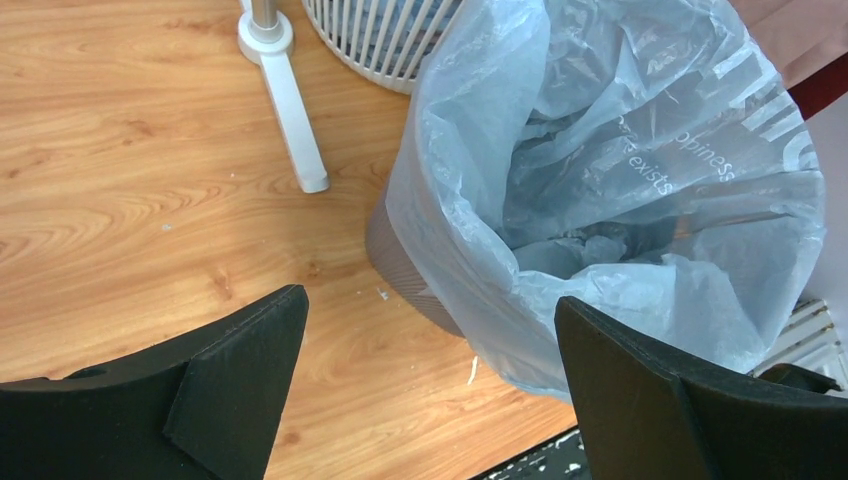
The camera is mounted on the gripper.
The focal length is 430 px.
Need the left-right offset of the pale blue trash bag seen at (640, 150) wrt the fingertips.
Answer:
0.152 m right
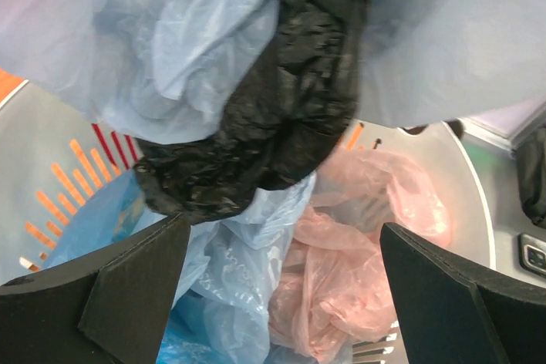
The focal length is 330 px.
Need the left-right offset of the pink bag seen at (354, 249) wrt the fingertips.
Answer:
0.063 m right
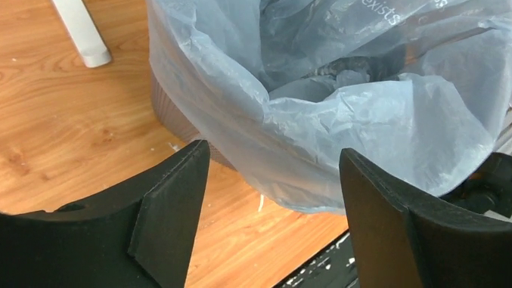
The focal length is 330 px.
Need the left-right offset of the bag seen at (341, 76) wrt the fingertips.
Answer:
0.065 m right
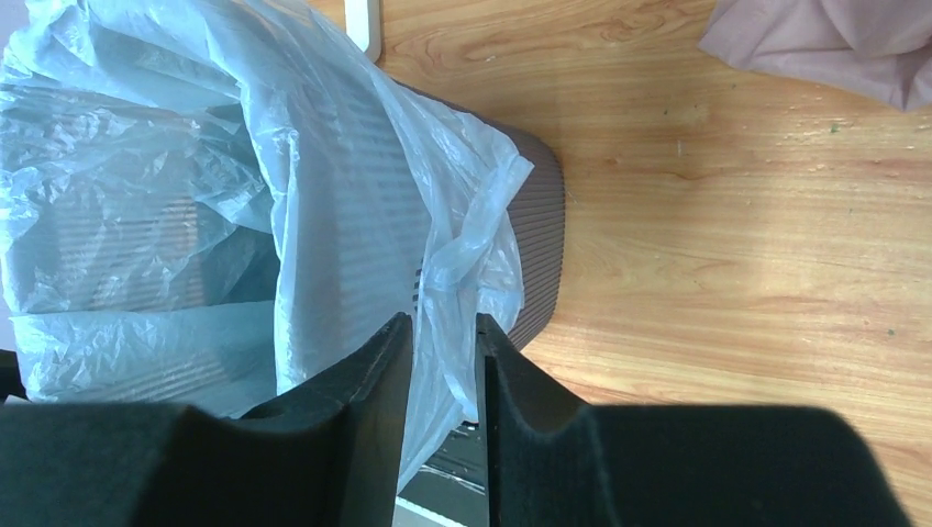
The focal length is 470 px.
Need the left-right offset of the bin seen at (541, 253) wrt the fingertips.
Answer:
0.065 m right
